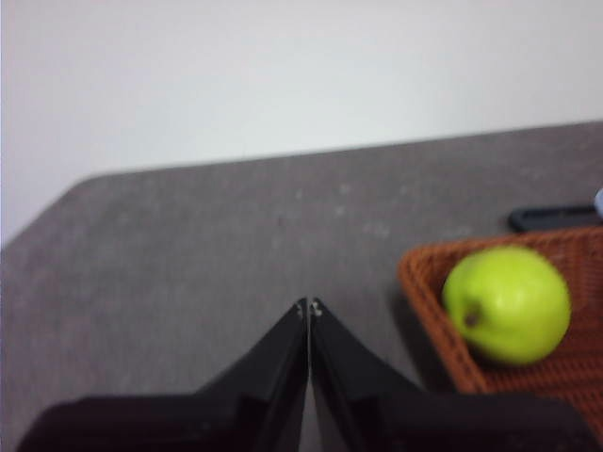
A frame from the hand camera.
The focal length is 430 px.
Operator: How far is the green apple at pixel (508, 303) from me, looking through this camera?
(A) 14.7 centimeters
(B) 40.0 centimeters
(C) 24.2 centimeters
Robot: C
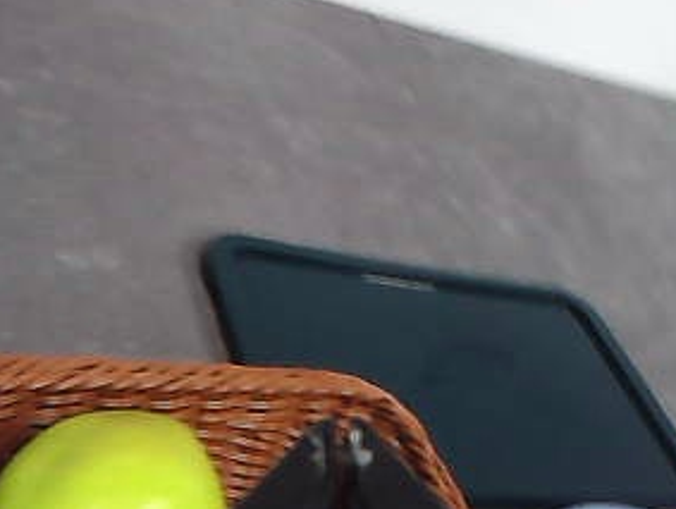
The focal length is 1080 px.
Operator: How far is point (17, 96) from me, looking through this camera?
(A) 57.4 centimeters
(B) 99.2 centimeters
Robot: A
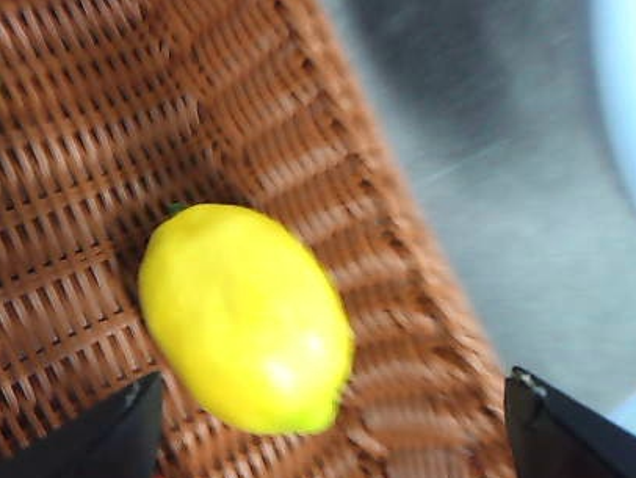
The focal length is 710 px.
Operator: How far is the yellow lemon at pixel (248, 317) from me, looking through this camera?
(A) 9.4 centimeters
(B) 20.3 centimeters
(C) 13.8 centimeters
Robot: B
